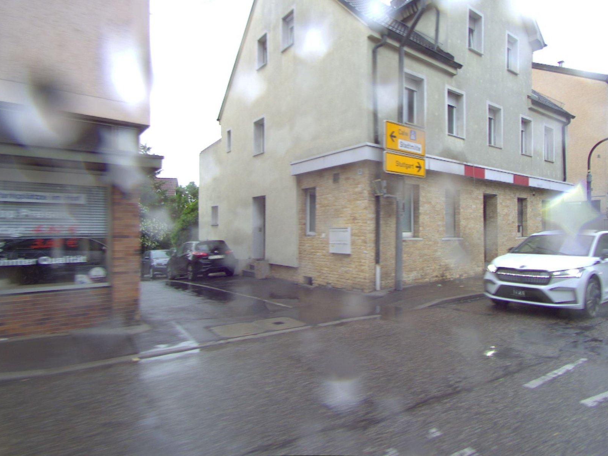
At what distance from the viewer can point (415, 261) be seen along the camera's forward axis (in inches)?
416

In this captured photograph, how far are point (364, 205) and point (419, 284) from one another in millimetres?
2576

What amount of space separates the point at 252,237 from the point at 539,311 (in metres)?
9.90

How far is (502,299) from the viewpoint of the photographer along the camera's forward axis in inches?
298

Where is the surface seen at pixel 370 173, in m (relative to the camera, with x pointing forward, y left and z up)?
(9.48, -1.69, 1.33)

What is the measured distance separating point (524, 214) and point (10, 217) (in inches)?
622

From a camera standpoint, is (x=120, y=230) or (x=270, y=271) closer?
(x=120, y=230)

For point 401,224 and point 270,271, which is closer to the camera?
point 401,224

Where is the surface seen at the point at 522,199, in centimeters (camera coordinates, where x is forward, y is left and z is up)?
(1460, -868, 109)

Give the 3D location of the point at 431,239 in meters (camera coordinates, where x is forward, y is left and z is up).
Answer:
(11.06, -3.83, -0.33)

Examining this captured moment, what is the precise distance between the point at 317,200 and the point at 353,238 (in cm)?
188

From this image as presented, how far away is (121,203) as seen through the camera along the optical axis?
6115 mm

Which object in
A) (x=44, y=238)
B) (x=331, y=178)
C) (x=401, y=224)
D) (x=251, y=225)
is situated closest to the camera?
(x=44, y=238)

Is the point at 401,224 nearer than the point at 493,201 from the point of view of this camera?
Yes

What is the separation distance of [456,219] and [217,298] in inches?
358

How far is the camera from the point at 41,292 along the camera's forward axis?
5688mm

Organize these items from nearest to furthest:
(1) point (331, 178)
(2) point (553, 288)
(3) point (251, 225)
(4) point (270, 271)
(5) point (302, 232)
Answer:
1. (2) point (553, 288)
2. (1) point (331, 178)
3. (5) point (302, 232)
4. (4) point (270, 271)
5. (3) point (251, 225)

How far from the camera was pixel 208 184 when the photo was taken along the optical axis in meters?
17.9

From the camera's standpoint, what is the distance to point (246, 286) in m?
14.3

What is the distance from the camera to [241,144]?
49.7ft

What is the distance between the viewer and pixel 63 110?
5639 millimetres

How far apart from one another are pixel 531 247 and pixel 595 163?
57.9 ft

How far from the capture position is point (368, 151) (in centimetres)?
909
